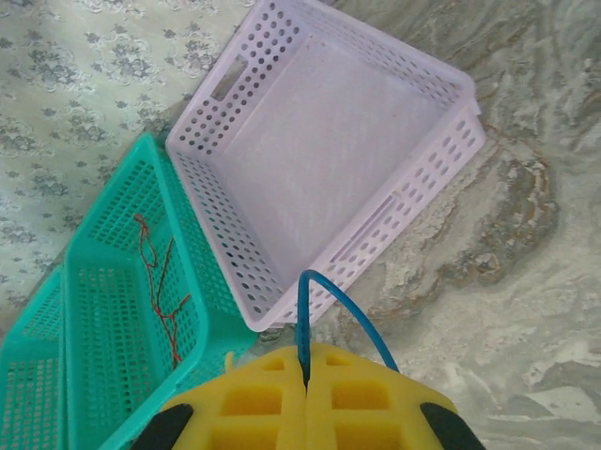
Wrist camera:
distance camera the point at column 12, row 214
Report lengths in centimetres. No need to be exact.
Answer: 55 cm
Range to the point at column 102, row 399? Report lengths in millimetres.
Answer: 447 mm
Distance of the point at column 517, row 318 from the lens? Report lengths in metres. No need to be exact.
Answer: 0.26 m
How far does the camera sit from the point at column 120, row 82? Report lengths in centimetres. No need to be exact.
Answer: 47 cm
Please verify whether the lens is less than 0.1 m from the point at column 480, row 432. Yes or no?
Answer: no
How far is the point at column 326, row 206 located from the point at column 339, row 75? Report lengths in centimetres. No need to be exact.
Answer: 17 cm
